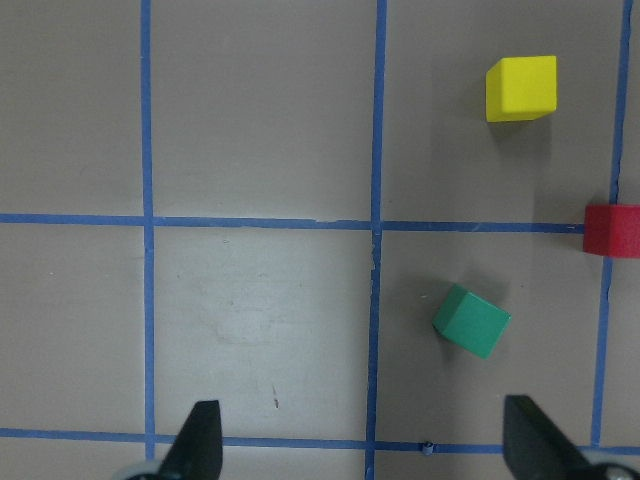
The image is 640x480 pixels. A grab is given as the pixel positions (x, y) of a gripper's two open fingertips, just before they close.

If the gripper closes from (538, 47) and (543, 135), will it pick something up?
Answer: Yes

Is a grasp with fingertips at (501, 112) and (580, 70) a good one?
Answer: No

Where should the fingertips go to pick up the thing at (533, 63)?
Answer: [[513, 131], [516, 53]]

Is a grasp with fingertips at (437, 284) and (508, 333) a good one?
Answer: Yes

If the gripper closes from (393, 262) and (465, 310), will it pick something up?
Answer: No

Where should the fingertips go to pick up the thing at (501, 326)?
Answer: [[431, 296], [502, 339]]

